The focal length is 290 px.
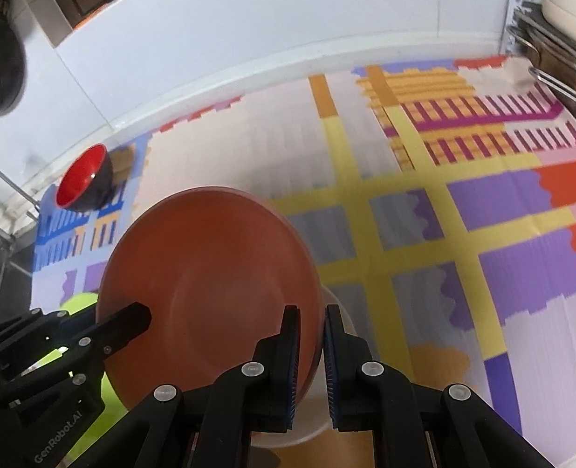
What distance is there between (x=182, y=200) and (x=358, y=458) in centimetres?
21.8

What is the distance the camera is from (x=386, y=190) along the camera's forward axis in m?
0.27

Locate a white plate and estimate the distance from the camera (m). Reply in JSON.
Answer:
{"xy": [306, 423], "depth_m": 0.171}

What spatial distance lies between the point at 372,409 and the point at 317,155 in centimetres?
28.3

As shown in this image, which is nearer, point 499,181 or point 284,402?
point 284,402

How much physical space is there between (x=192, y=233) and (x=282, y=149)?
0.21m

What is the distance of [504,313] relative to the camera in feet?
0.61

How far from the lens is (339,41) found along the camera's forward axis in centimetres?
34.6

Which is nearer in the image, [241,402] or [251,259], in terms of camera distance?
[241,402]

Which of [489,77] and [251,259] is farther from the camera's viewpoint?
[489,77]

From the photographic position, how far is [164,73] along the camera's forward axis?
356mm

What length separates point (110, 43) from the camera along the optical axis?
28.4 centimetres

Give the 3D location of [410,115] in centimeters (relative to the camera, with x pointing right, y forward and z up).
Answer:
(14.9, 31.2, 14.8)

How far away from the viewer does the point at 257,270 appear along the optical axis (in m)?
0.16

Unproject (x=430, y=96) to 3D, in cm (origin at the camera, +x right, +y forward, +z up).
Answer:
(18.9, 32.1, 18.7)

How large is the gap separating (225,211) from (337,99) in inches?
10.98

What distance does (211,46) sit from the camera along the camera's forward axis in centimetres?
33.4

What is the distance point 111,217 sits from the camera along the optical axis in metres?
0.36
